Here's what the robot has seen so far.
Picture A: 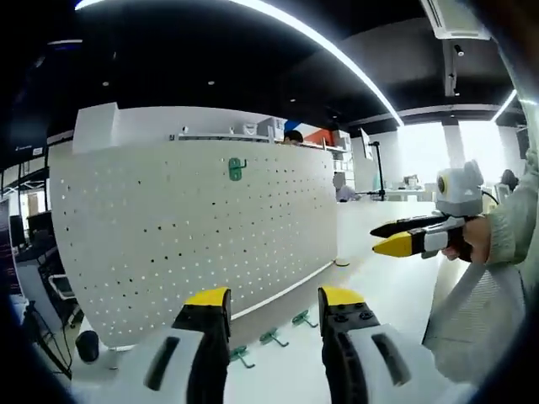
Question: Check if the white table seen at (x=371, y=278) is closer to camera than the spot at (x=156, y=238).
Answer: No.

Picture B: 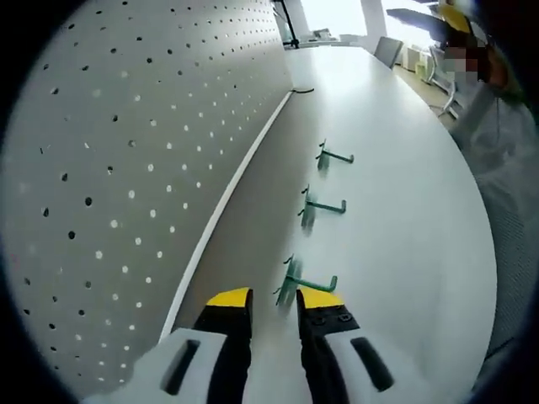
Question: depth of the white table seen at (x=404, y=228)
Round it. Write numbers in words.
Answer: Thirteen centimetres.

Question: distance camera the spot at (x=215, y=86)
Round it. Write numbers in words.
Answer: Sixteen centimetres.

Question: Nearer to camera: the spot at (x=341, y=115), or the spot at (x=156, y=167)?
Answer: The spot at (x=156, y=167).

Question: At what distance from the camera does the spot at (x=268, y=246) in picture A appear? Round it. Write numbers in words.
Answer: Thirty-eight centimetres.

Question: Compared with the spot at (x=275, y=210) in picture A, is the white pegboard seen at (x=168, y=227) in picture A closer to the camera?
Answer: Yes.

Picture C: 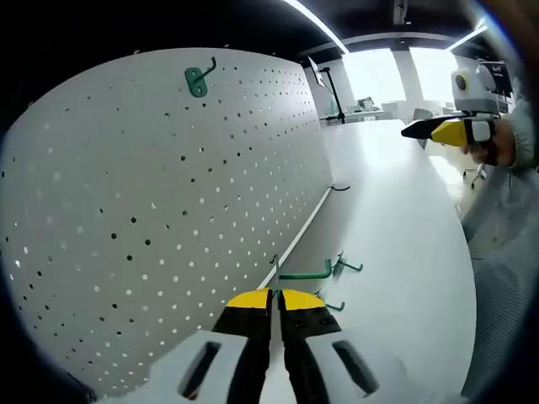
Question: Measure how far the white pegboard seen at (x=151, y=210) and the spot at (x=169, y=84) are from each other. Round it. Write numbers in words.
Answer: Fourteen centimetres.

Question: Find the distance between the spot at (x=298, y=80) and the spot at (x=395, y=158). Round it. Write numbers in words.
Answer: Forty-eight centimetres.

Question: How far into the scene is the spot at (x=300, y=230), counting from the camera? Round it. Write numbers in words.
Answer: Thirty-seven centimetres.

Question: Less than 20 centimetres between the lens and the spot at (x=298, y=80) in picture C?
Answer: No.

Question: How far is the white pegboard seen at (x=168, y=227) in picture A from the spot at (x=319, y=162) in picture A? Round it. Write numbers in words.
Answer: Forty-two centimetres.

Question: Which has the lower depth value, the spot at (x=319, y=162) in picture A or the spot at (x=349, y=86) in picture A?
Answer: The spot at (x=319, y=162) in picture A.

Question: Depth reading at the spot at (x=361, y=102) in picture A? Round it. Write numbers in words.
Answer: Three hundred thirty-two centimetres.

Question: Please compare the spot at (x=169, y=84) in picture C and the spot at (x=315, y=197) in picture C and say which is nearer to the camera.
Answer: The spot at (x=169, y=84) in picture C.

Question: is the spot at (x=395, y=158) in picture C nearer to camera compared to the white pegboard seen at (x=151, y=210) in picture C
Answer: No.

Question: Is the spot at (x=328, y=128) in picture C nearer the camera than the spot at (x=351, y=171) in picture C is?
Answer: No.

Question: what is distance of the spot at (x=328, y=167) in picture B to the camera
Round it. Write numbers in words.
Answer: Twenty centimetres.

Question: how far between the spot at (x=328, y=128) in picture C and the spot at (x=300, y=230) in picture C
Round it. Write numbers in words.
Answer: One hundred fifty-eight centimetres.

